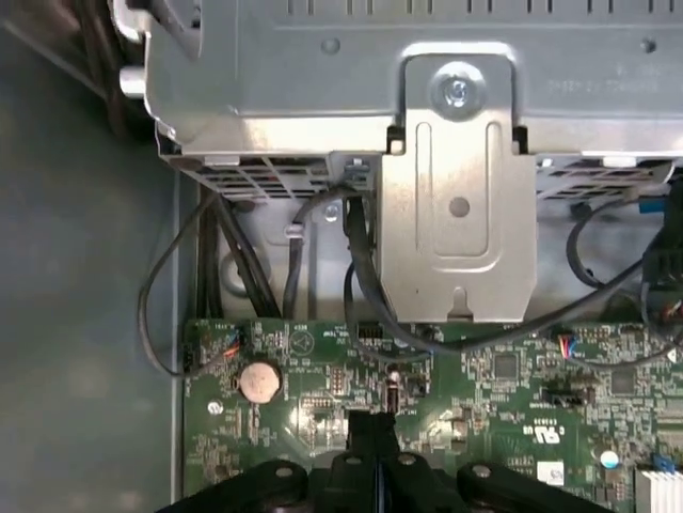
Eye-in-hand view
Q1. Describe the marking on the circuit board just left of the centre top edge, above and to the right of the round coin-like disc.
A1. a triangle inside a circle

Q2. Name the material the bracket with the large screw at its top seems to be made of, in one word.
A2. metal

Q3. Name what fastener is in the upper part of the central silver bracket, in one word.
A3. screw

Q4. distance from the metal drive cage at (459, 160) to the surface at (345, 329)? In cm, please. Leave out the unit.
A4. 11.0

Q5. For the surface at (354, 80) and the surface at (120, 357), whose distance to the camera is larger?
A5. surface at (120, 357)

